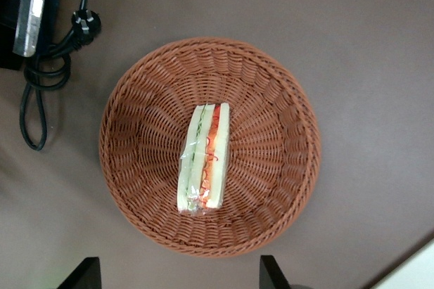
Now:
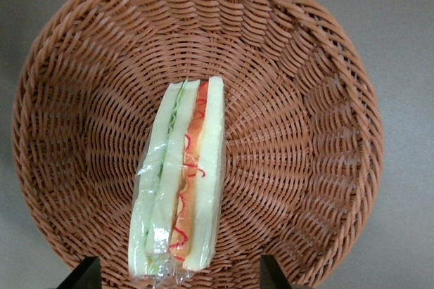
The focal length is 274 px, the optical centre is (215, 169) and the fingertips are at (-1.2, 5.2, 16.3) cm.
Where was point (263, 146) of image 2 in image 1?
[253, 145]
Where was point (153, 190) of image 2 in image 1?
[190, 167]
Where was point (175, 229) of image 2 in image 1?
[202, 187]
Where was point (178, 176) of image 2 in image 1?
[203, 160]
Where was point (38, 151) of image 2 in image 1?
[113, 145]
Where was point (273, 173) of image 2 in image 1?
[259, 162]
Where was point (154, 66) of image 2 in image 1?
[186, 94]
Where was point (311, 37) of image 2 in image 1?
[280, 84]
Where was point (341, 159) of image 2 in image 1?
[299, 154]
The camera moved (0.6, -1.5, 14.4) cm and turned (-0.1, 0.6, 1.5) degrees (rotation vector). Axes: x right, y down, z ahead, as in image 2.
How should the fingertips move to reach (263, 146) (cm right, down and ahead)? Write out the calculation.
In image 1: (253, 145)
Lens distortion: small
Without the rotation = (253, 145) rotated by (0.1, -0.6, -1.5) degrees = (249, 144)
Parallax in x = 249 − 263 = -14 px
Pixels from centre = 249 − 215 = 34 px
Depth = (focal length × move right − pixels from centre × move ahead) / parallax = (274 × 0.6 − 34 × 14.4) / (-14) = (164.4 − 489.6) / (-14) = -325.2 / (-14) = 23.2 cm
Right of the camera = (x − centre x) × depth / focal length = (263 − 215) × 23.2 / 274 = 4.1 cm
Down from the camera = (y − centre y) × depth / focal length = (146 − 169) × 23.2 / 274 = -1.9 cm
Offset = (right, down, depth) − fingertips = (4.1, -1.9, 23.2) − (-1.2, 5.2, 16.3) = (5.3, -7.1, 6.9) cm
Would closing now pinch that exact spot? no
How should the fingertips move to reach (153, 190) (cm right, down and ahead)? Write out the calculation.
In image 1: (190, 167)
Lens distortion: small
Without the rotation = (190, 167) rotated by (0.1, -0.6, -1.5) degrees = (187, 167)
Parallax in x = 187 − 153 = 34 px
Pixels from centre = 187 − 215 = -28 px
Depth = (focal length × move right − pixels from centre × move ahead) / parallax = (274 × 0.6 − (-28) × 14.4) / 34 = (164.4 − (-403.2)) / 34 = 567.6 / 34 = 16.7 cm
Right of the camera = (x − centre x) × depth / focal length = (153 − 215) × 16.7 / 274 = -3.8 cm
Down from the camera = (y − centre y) × depth / focal length = (190 − 169) × 16.7 / 274 = 1.3 cm
Offset = (right, down, depth) − fingertips = (-3.8, 1.3, 16.7) − (-1.2, 5.2, 16.3) = (-2.6, -3.9, 0.4) cm
Would closing now pinch that exact spot? no
